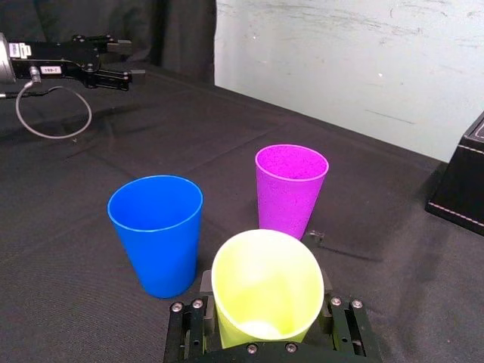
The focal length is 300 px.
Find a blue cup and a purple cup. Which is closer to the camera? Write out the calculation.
Blue cup: at (155, 211), depth ≈ 24.3 cm
Purple cup: at (291, 170), depth ≈ 29.7 cm
Comparison: 24.3 < 29.7
Closer: blue cup
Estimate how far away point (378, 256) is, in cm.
28.2
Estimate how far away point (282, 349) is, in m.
0.12
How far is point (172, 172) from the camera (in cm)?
38.6
